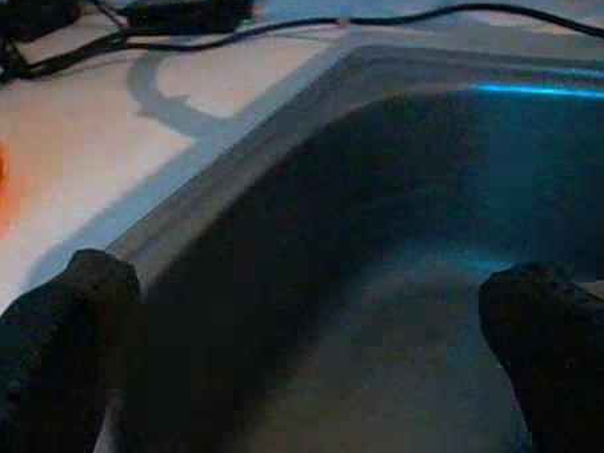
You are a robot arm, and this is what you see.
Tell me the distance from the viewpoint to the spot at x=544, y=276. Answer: 9.2 cm
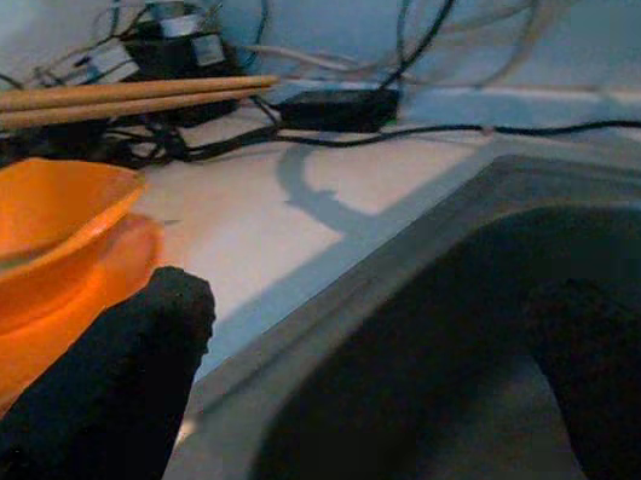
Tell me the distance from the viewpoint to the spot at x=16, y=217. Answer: 36.4 cm
